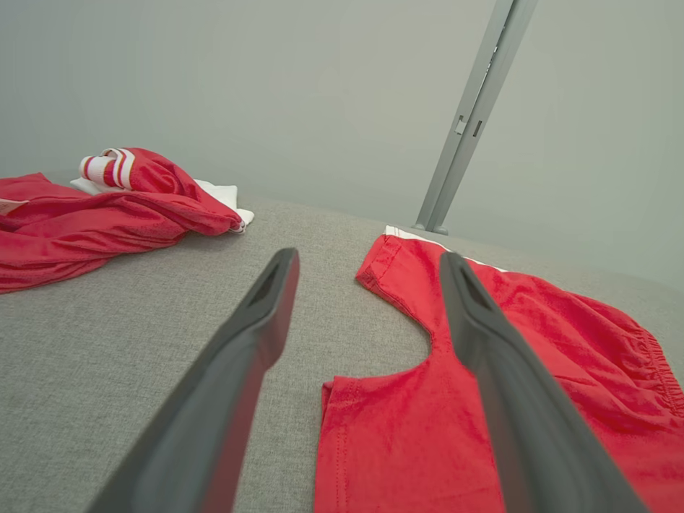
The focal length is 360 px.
Point (263, 58) sits twenty-four inches from the camera.
The distance from the camera to point (419, 49) comes out to twenty-four inches.
The straight-line distance between point (556, 332) and point (419, 49) is twenty-one inches.
In this image, the depth of point (399, 67) is roughly twenty-five inches.
Between point (263, 58) and point (234, 402), the distance is twenty-six inches.
The camera depth at point (556, 332) is thirteen inches.
Of point (413, 413) and point (621, 491), the one with the larger depth is point (413, 413).
